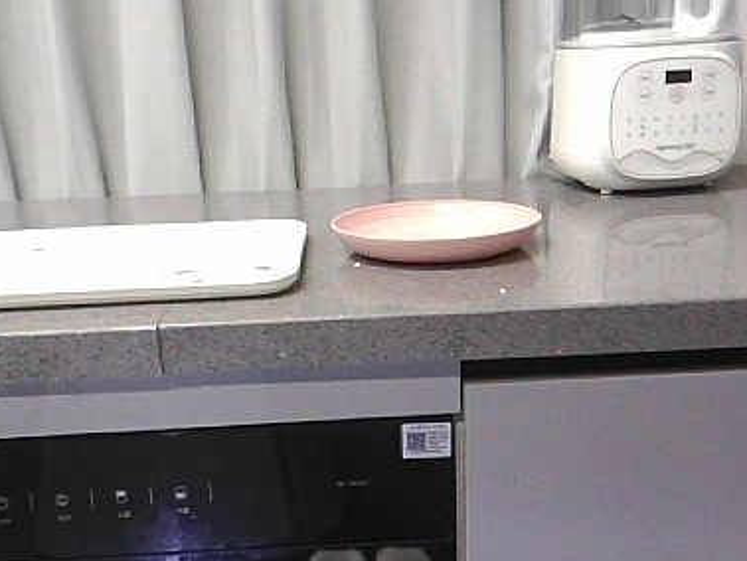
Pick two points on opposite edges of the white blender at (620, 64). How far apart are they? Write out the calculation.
Real span ≈ 21.2 cm
Opposite edges: (554, 64), (740, 64)
Span in the image = 740 − 554 = 186 px
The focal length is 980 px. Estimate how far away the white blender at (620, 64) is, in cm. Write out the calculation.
Distance = focal length × real span / span in the image = 980 × 21.2 / 186 = 111.7 cm
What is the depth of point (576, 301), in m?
0.75
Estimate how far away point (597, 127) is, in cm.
113.1
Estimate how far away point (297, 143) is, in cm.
133.3
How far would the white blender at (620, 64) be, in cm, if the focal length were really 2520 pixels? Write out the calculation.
Distance = focal length × real span / span in the image = 2520 × 21.2 / 186 = 287.2 cm
